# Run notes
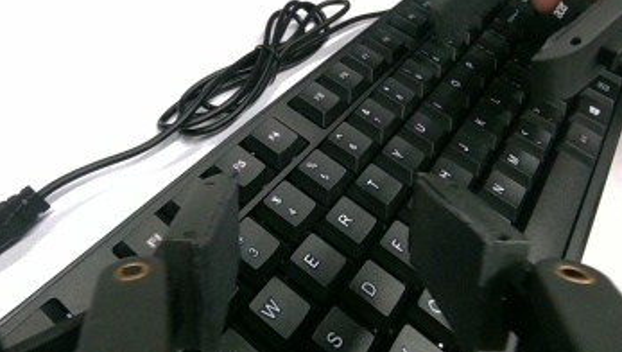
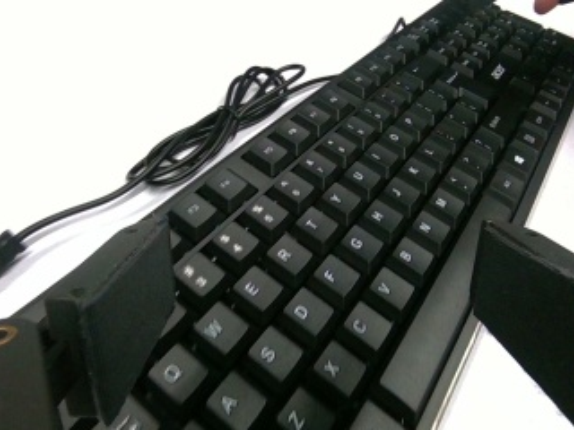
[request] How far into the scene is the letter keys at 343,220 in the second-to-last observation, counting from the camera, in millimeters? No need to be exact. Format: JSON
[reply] {"result_mm": 131}
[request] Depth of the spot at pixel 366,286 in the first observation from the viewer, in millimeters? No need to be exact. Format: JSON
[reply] {"result_mm": 119}
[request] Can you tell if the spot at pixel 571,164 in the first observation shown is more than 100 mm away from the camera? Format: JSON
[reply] {"result": true}
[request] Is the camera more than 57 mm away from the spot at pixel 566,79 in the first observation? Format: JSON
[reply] {"result": true}
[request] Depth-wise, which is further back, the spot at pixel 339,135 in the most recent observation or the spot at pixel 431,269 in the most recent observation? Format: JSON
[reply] {"result": "spot at pixel 339,135 in the most recent observation"}
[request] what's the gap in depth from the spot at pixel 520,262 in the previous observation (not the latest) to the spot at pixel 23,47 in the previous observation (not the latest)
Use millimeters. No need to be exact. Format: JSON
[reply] {"result_mm": 116}
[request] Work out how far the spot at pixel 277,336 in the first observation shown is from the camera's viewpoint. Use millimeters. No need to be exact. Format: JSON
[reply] {"result_mm": 106}
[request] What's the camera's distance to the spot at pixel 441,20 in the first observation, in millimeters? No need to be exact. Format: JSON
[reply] {"result_mm": 158}
